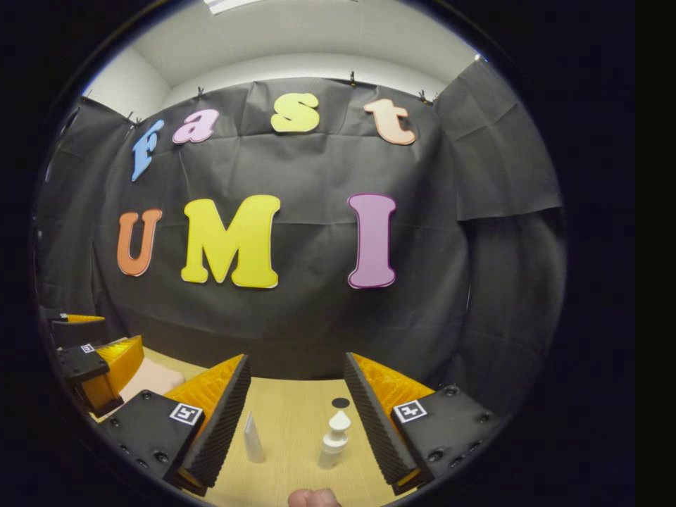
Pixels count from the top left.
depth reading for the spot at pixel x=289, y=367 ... 0.702 m
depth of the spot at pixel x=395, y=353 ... 0.760 m
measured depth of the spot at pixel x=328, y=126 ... 0.789 m
